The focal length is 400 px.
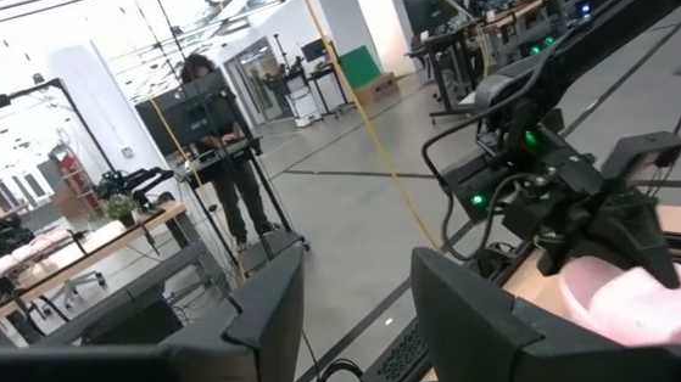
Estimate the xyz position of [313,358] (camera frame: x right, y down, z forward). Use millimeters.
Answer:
(-137, 840, 1949)

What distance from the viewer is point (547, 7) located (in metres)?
4.774

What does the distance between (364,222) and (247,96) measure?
11.854 ft

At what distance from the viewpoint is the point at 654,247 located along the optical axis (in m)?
0.344

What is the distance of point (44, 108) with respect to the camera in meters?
2.715

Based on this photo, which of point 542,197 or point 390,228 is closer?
point 542,197

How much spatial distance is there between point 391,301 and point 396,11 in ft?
16.246

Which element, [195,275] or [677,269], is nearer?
[677,269]

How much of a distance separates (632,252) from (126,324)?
240.3 cm

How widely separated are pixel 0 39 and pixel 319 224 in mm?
2858

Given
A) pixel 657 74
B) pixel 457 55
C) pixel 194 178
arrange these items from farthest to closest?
pixel 457 55 > pixel 657 74 > pixel 194 178

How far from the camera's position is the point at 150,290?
2304 millimetres

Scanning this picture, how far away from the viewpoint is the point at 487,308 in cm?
7.1

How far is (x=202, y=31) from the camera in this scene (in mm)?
5310

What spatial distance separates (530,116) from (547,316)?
40.6cm

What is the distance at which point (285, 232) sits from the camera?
327.1cm

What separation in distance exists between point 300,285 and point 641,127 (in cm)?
334.4

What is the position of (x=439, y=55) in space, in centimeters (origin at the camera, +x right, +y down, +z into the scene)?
(113.7, -157.4, 464.3)

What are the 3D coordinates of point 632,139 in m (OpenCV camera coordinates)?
(0.243, -0.043, 0.336)

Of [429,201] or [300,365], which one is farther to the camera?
[429,201]

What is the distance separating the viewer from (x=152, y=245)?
244.5 centimetres

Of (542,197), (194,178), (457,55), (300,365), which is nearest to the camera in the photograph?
(542,197)

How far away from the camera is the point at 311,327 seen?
2.203 meters
